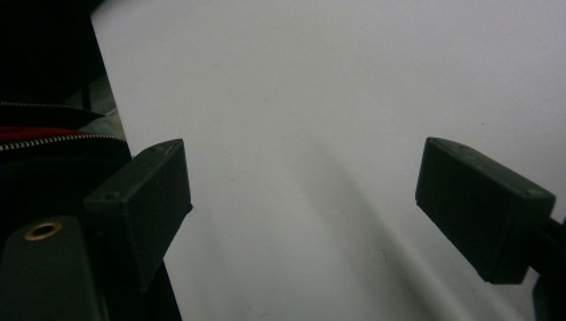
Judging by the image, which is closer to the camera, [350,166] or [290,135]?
[350,166]

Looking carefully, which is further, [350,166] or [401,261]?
[350,166]

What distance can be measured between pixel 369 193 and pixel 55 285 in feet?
0.43

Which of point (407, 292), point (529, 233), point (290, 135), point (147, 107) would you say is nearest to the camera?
point (529, 233)

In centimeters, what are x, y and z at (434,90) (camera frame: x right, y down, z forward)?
(8.8, -4.1, 16.8)

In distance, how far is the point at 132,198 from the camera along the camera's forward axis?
6.5 cm

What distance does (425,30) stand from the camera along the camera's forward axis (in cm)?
19.1

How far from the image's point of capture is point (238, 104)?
0.676 feet

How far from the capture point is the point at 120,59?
27.6cm

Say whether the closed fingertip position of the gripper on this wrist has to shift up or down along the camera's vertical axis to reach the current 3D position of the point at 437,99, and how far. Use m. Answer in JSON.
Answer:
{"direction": "up", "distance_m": 0.041}

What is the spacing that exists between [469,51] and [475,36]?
1.3cm

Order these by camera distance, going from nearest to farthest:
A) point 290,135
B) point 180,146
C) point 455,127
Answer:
1. point 180,146
2. point 455,127
3. point 290,135

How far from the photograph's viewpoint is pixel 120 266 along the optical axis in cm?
6.6

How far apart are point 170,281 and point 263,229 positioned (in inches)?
2.32

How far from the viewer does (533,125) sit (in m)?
0.14

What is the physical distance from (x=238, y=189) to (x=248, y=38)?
0.14 metres

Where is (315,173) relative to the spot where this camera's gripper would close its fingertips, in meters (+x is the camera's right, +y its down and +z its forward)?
(0.010, 0.001, 0.052)

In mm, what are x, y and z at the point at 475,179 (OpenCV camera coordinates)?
(52, 5, 78)

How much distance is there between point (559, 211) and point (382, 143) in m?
0.08

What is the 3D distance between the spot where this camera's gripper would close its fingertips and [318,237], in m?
0.05

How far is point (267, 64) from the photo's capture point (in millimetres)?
217

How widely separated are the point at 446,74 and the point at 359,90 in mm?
50

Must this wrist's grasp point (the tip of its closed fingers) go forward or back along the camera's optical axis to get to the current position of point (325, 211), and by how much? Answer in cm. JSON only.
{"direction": "forward", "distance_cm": 4.0}

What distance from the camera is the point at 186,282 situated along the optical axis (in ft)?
0.51

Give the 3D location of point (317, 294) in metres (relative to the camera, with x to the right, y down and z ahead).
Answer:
(0.016, 0.063, 0.135)

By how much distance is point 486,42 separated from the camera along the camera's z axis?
0.572 ft

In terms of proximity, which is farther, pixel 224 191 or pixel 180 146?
pixel 224 191
